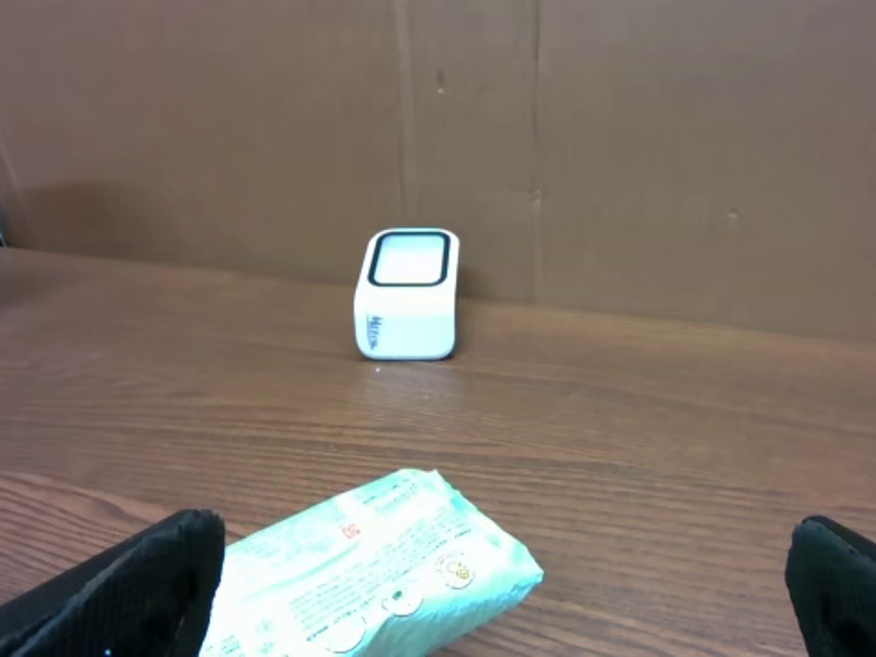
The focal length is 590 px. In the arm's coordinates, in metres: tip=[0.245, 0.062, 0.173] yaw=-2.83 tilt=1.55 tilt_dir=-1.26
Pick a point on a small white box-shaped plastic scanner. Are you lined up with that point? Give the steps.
Small white box-shaped plastic scanner: pixel (406, 292)
Where the gripper would land if lowered vertically: below the image
Offset right in the image ≈ -0.092 m
Offset up in the image ≈ 0.412 m
Image right, in the arm's axes = (cos(yaw), sin(yaw)) = (cos(-2.83), sin(-2.83)) = (-0.952, -0.307)
Image up, in the arm's axes = (-sin(yaw), cos(yaw)) = (0.307, -0.952)
Move = offset right * image right + offset up * image up = -0.092 * (-0.952, -0.307) + 0.412 * (0.307, -0.952) = (0.214, -0.364) m
Target = tip + move = (0.245, 0.062) + (0.214, -0.364) = (0.459, -0.302) m
Distance to move = sqrt(0.214^2 + (-0.364)^2) = 0.422 m
Lined up (within 0.02 m)? 0.422 >= 0.02, so no
